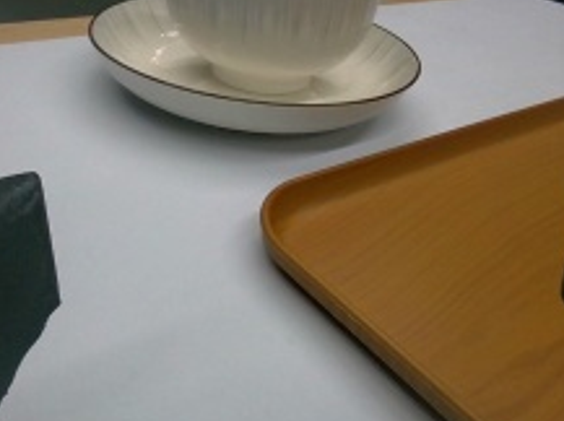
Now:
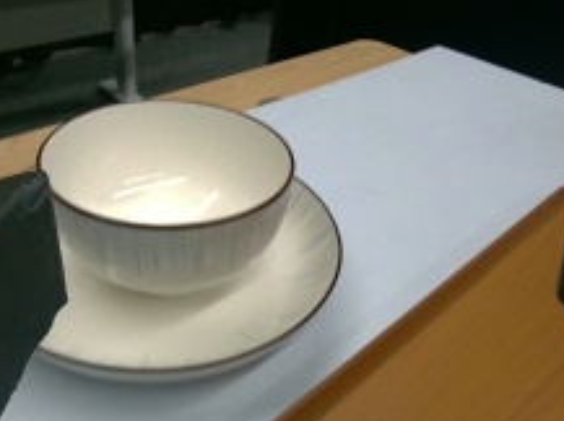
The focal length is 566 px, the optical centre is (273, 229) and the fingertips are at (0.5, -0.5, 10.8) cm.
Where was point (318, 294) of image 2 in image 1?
[397, 85]
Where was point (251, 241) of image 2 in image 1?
[343, 21]
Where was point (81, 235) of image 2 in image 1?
out of view
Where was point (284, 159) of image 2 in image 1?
out of view
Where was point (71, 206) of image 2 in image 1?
out of view
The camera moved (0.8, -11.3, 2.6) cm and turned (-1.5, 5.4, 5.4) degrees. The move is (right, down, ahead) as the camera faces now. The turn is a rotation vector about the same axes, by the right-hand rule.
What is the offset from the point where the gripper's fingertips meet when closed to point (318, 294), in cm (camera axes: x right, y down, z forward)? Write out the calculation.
In image 1: (397, 85)
Lens distortion: small
Corrected for the turn = (397, 85) rotated by (1.5, -5.4, -5.4) degrees = (328, 63)
Parallax in y = 63 − 294 = -231 px
Pixels from centre = 63 − 229 = -166 px
Depth = (focal length × move down − pixels from centre × move ahead) ÷ parallax = (566 × (-11.3) − (-166) × 2.6) ÷ (-231) = (-6395.8 − (-431.6)) ÷ (-231) = -5964.2 ÷ (-231) = 25.8 cm
Right of the camera = (x − centre x) × depth ÷ focal length = (318 − 273) × 25.8 ÷ 566 = 2.1 cm
Down from the camera = (y − centre y) × depth ÷ focal length = (294 − 229) × 25.8 ÷ 566 = 3.0 cm
Offset = (right, down, depth) − fingertips = (2.1, 3.0, 25.8) − (0.5, -0.5, 10.8) = (1.6, 3.5, 15.0) cm
Would closing now pinch that exact spot? no
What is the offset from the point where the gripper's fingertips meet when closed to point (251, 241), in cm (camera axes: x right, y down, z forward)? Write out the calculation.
In image 1: (343, 21)
Lens distortion: small
Corrected for the turn = (343, 21) rotated by (1.5, -5.4, -5.4) degrees = (269, 2)
Parallax in y = 2 − 241 = -239 px
Pixels from centre = 2 − 229 = -227 px
Depth = (focal length × move down − pixels from centre × move ahead) ÷ parallax = (566 × (-11.3) − (-227) × 2.6) ÷ (-239) = (-6395.8 − (-590.2)) ÷ (-239) = -5805.6 ÷ (-239) = 24.3 cm
Right of the camera = (x − centre x) × depth ÷ focal length = (251 − 273) × 24.3 ÷ 566 = -0.9 cm
Down from the camera = (y − centre y) × depth ÷ focal length = (241 − 229) × 24.3 ÷ 566 = 0.5 cm
Offset = (right, down, depth) − fingertips = (-0.9, 0.5, 24.3) − (0.5, -0.5, 10.8) = (-1.4, 1.0, 13.5) cm
Would closing now pinch that exact spot? no
